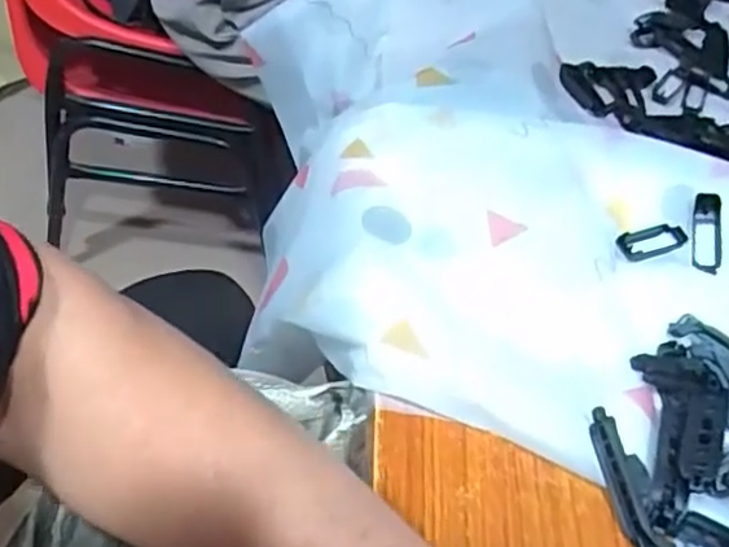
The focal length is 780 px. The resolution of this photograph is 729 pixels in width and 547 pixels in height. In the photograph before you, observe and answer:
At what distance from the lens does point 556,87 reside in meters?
0.590

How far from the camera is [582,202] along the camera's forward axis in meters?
0.493

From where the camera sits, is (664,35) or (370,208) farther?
(664,35)

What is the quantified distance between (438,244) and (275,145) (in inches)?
20.48

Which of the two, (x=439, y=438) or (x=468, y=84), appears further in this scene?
(x=468, y=84)

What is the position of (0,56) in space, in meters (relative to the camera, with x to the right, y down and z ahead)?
(-0.625, -0.372, 1.344)

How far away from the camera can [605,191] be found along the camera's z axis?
1.638ft

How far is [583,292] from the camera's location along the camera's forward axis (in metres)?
0.471

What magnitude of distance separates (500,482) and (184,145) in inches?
27.79

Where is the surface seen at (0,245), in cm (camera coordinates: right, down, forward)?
(-13.2, -1.0, 28.4)

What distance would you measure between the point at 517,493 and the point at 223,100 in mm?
651

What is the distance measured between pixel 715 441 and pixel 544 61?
31.6 centimetres

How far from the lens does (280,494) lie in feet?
0.924

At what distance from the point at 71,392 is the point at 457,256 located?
0.249 meters

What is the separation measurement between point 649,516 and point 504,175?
0.711 feet

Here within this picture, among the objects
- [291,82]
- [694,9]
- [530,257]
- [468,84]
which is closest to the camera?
[530,257]

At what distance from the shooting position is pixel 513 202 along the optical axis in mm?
482

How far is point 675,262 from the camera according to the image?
49.7 centimetres

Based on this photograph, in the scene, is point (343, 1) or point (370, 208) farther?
point (343, 1)

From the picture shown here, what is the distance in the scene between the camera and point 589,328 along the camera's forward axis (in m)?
0.462

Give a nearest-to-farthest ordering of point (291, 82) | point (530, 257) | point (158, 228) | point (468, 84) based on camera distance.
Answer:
point (530, 257), point (468, 84), point (291, 82), point (158, 228)

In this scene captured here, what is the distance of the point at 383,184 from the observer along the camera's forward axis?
1.656 feet

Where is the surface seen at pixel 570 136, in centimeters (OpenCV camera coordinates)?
(13.5, -9.0, 51.4)
